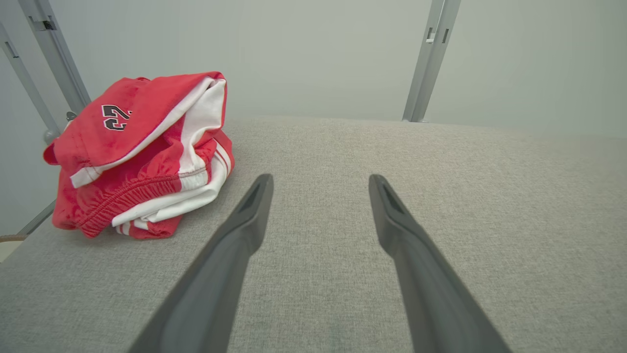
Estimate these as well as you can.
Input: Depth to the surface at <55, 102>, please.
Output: I'd say 62 centimetres.
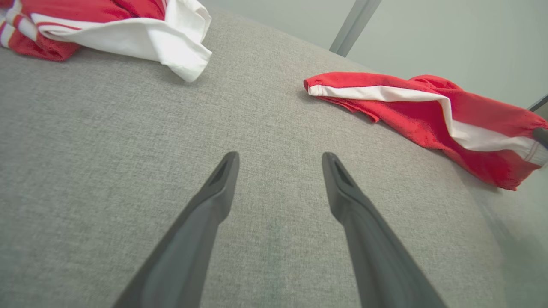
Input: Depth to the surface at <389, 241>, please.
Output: I'd say 6 centimetres.
